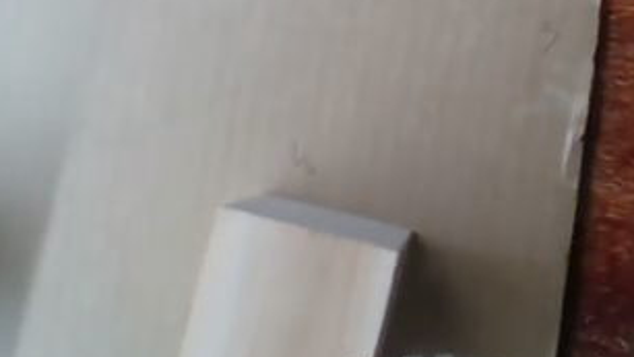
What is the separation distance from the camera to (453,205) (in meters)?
0.345

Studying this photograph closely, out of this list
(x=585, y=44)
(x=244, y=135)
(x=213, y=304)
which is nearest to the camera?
(x=213, y=304)

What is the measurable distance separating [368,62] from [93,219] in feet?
0.390

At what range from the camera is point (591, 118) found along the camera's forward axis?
1.111ft

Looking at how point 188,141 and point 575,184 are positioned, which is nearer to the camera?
point 575,184

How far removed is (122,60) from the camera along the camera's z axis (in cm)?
36.4

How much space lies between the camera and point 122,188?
36.5 cm

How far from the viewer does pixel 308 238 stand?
29.2 cm

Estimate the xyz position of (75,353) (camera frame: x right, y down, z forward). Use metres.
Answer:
(-0.089, 0.065, 0.372)

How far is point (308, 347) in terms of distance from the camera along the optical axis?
0.959 feet

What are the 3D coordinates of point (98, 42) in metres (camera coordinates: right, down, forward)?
(-0.082, -0.052, 0.365)

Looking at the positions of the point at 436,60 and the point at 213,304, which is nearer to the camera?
the point at 213,304

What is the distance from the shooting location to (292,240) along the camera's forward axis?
29.3 cm

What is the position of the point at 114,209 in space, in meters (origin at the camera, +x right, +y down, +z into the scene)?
(-0.075, 0.011, 0.366)

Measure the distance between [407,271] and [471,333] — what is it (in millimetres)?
33

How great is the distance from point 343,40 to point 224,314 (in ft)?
0.373

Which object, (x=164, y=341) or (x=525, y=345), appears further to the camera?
(x=164, y=341)

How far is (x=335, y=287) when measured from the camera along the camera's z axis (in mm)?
291

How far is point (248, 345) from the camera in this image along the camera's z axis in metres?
0.295

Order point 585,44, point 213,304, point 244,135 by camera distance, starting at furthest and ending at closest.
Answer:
point 244,135
point 585,44
point 213,304

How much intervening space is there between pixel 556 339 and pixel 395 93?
109mm

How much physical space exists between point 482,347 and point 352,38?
0.125 meters
